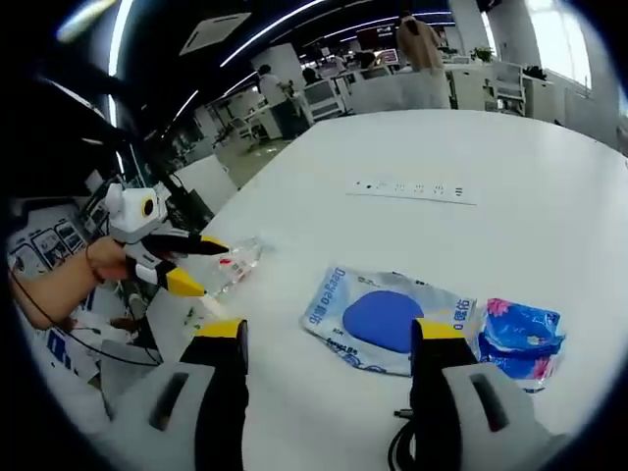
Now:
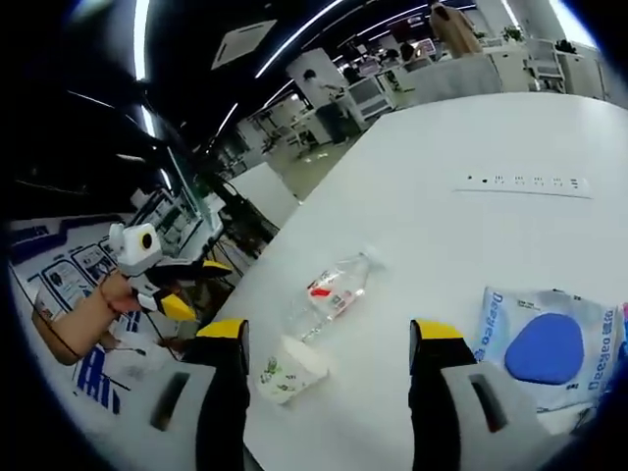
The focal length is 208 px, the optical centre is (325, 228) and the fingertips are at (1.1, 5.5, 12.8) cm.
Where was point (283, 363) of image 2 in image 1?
[198, 311]
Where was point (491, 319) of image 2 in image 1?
[330, 286]
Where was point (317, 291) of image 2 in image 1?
[223, 260]
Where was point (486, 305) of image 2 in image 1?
[328, 276]
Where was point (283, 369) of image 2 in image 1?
[198, 315]
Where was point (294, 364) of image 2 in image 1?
[207, 312]
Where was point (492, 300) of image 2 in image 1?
[333, 273]
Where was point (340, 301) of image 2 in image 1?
[238, 268]
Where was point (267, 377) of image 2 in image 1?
[188, 320]
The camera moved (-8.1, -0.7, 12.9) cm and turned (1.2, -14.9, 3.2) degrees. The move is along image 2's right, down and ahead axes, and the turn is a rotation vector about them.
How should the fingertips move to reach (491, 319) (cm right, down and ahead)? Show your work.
Match in image 1: (330, 286)
Lens distortion: too large to triangulate
Depth by eye ~ 14.3 cm
Right of the camera ~ 16.7 cm
Down from the camera ~ 9.1 cm
From the fingertips = (right, down, depth) - fingertips = (16.7, 9.1, 14.3) - (1.1, 5.5, 12.8) = (15.6, 3.6, 1.5) cm
Between the fingers? no
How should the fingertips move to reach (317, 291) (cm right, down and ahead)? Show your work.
Match in image 1: (223, 260)
Lens distortion: too large to triangulate
Depth by eye ~ 27.3 cm
Right of the camera ~ -1.1 cm
Down from the camera ~ 8.6 cm
From the fingertips = (right, down, depth) - fingertips = (-1.1, 8.6, 27.3) - (1.1, 5.5, 12.8) = (-2.2, 3.1, 14.5) cm
Between the fingers? no
